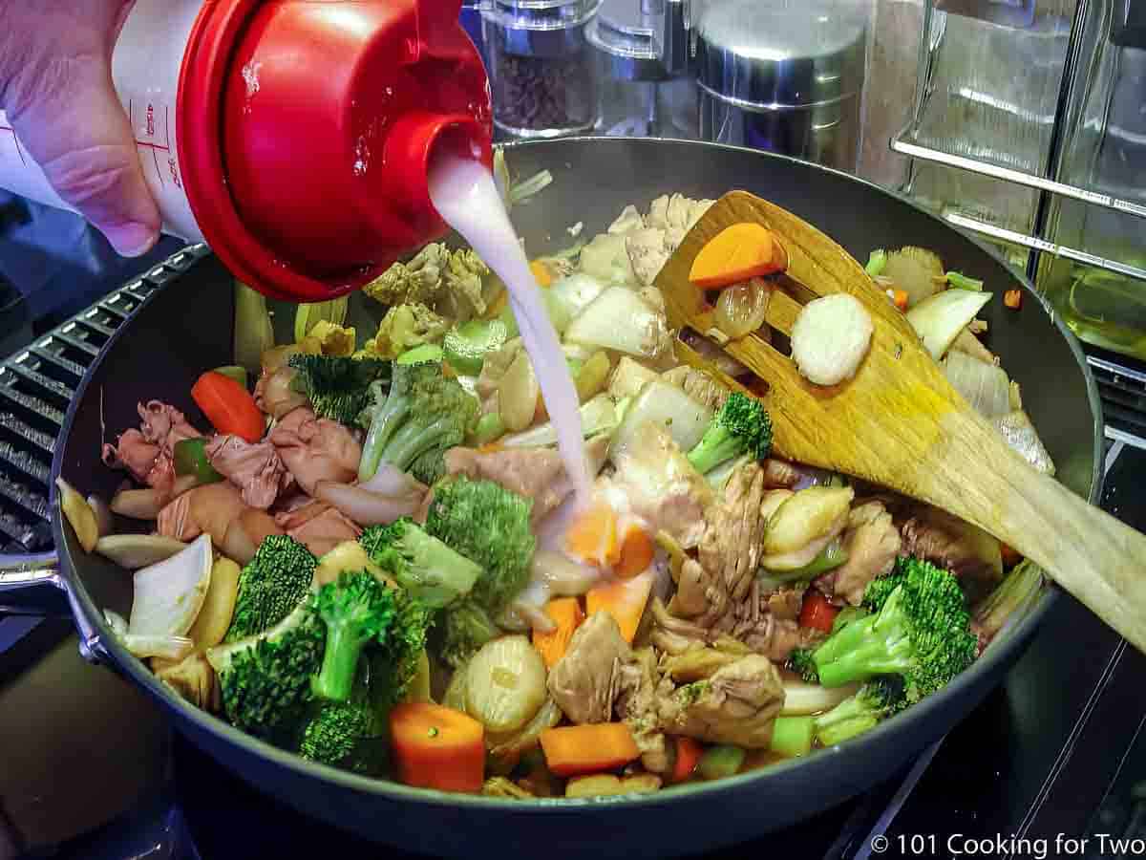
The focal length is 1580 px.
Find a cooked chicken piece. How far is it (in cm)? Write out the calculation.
Location: (526, 470)
Edge pixels: (446, 468), (600, 470)
Apparent size = √((600 - 446)² + (470 - 468)²) = 154 px
True size ≈ 4.3 cm
Depth = focal length · true size / apparent size = 1580 · 4.3 / 154 = 44.1 cm
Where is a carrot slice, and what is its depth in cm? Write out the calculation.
Location: (588, 747)
Edge pixels: (542, 751), (635, 744)
Apparent size = √((635 - 542)² + (751 - 744)²) = 93 px
True size ≈ 2.3 cm
Depth = focal length · true size / apparent size = 1580 · 2.3 / 93 = 39.1 cm
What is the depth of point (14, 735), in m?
0.423
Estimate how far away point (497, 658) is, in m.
0.412
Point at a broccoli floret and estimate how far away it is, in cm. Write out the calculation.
Location: (903, 633)
Edge pixels: (819, 676), (964, 602)
Apparent size = √((964 - 819)² + (676 - 602)²) = 163 px
True size ≈ 4.2 cm
Depth = focal length · true size / apparent size = 1580 · 4.2 / 163 = 40.7 cm
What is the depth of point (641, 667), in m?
0.412
